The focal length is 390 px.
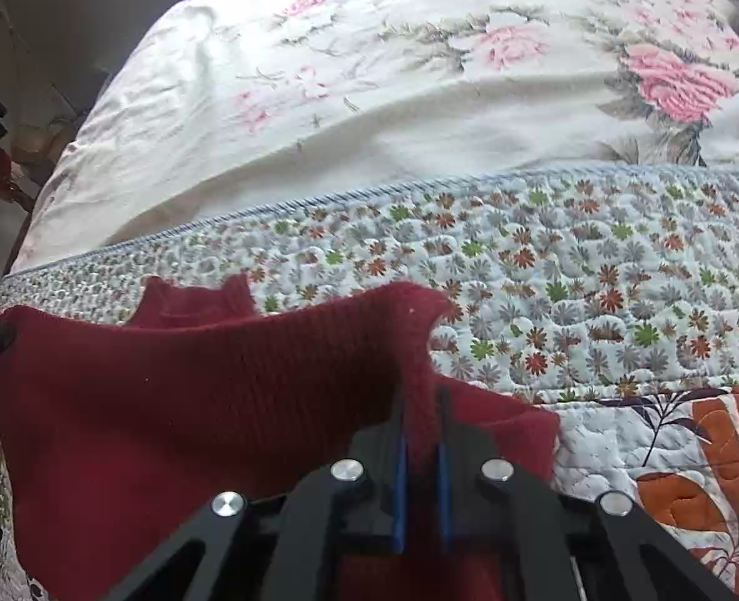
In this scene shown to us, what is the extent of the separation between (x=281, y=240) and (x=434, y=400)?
0.769 ft

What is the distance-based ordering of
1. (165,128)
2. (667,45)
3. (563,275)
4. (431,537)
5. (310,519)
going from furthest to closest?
(165,128), (667,45), (563,275), (431,537), (310,519)

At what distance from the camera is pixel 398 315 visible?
0.364 ft

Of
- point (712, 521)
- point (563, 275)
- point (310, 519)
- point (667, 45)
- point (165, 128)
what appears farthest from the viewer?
point (165, 128)

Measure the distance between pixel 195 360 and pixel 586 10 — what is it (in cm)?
53.1

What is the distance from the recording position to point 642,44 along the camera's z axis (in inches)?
10.35

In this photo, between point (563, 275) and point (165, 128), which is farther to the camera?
point (165, 128)

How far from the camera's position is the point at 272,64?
448mm

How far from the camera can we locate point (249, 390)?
13.5 cm

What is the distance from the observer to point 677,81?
0.23 m

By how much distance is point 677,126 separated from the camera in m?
0.21

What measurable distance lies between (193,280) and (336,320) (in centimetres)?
23.8

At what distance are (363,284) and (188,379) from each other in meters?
0.14

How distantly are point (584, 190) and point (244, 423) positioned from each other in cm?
24.2

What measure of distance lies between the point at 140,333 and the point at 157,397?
29 mm

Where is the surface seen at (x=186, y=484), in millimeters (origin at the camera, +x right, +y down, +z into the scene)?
(-98, 94, 167)

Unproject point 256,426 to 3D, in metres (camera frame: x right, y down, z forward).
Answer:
(-0.044, 0.047, 0.137)

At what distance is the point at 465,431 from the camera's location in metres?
0.09

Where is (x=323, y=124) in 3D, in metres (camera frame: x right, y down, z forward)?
(-0.048, -0.168, 0.340)

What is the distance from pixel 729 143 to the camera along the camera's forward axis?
0.19 meters

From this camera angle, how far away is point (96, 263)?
1.271 ft

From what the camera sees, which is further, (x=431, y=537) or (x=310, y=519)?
(x=431, y=537)

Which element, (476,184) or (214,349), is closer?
(214,349)
